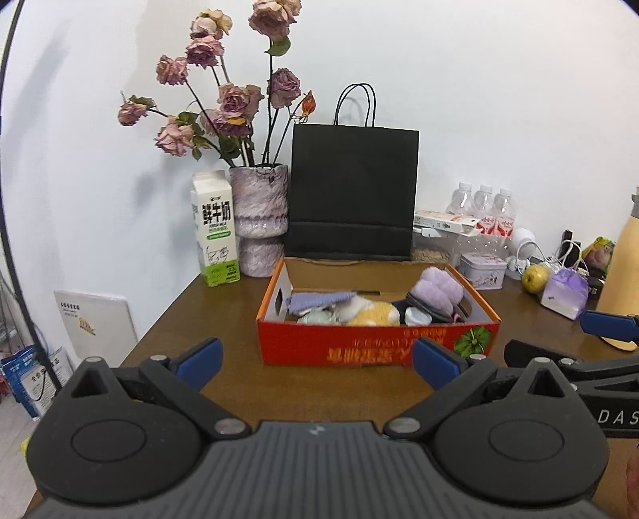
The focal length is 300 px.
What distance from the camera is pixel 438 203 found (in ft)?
2.28

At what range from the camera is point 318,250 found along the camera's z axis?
0.63 metres

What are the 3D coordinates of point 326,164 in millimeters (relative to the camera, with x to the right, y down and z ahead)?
(16, -203, 572)

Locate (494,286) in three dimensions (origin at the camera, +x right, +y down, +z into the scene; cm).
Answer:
(41.5, 4.9, 61.6)

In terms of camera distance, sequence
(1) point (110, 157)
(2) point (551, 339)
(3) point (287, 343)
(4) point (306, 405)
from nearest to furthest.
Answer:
1. (4) point (306, 405)
2. (3) point (287, 343)
3. (2) point (551, 339)
4. (1) point (110, 157)

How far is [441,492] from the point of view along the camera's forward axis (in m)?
0.04

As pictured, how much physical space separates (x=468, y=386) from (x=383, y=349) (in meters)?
0.31

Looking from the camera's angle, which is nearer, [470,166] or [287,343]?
[287,343]

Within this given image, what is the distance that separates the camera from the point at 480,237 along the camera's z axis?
666 millimetres

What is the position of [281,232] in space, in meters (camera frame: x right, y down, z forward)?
(-0.077, -0.070, 0.625)

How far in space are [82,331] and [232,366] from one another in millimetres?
986

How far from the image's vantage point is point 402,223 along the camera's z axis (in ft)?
1.96

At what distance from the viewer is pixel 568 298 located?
471 mm

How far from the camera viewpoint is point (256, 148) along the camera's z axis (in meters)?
0.66

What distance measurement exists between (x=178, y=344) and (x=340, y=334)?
0.838 ft

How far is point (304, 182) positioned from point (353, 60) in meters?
0.34

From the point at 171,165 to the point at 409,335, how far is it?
695mm

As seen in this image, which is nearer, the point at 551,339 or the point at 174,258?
the point at 551,339

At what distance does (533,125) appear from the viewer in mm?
592

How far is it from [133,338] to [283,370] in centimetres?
80.2

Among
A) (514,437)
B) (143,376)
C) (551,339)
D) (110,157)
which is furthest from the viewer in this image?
(110,157)

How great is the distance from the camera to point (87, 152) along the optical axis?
665 mm

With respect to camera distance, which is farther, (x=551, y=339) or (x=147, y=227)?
(x=147, y=227)
